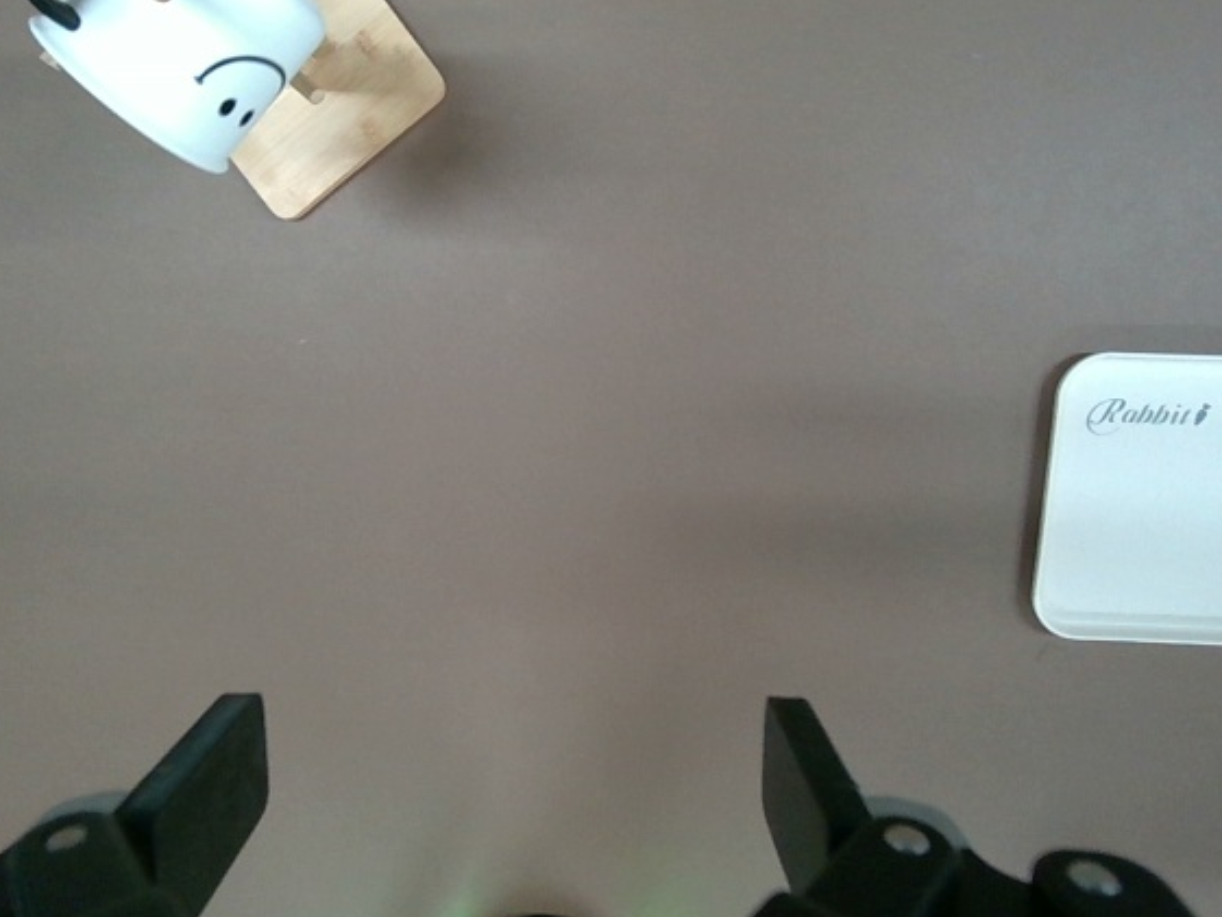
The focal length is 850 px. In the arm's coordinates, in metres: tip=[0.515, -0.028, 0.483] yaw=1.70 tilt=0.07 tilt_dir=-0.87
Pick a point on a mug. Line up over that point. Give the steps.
Mug: at (186, 66)
Spot straight below the gripper: (592, 424)
Gap right in the image ≈ -0.155 m
Gap up in the image ≈ 0.187 m
Image right, in the arm's axes = (cos(yaw), sin(yaw)) = (cos(1.70), sin(1.70)) = (-0.129, 0.992)
Image up, in the arm's axes = (-sin(yaw), cos(yaw)) = (-0.992, -0.129)
Move = gap right × image right + gap up × image up = -0.155 × (-0.129, 0.992) + 0.187 × (-0.992, -0.129) = (-0.166, -0.178) m
Goal = tip + move = (0.515, -0.028) + (-0.166, -0.178) = (0.349, -0.206) m
Length of the move = √((-0.166)² + (-0.178)²) = 0.243 m
Lined up to begin with (within 0.02 m)? 0.243 ≥ 0.02, so no
